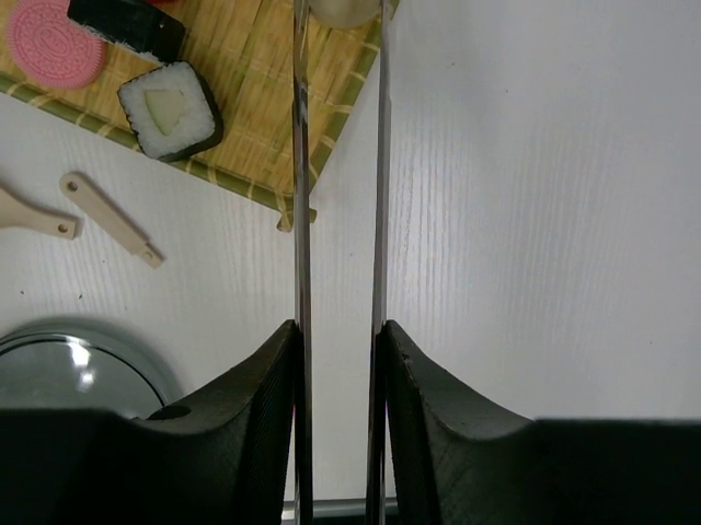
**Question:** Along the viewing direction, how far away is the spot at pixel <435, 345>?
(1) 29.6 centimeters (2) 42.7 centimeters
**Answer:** (1) 29.6 centimeters

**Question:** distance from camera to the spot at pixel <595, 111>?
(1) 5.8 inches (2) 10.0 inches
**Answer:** (2) 10.0 inches

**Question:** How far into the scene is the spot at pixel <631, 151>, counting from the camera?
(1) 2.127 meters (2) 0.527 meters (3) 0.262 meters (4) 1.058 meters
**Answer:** (3) 0.262 meters

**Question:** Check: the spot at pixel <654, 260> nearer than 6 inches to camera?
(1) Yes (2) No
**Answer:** (2) No

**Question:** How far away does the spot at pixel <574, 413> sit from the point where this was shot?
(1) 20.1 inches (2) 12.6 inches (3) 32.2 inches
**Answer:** (2) 12.6 inches

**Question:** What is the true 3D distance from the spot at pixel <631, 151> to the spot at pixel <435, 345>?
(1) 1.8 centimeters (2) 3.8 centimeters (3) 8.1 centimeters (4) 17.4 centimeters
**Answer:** (4) 17.4 centimeters

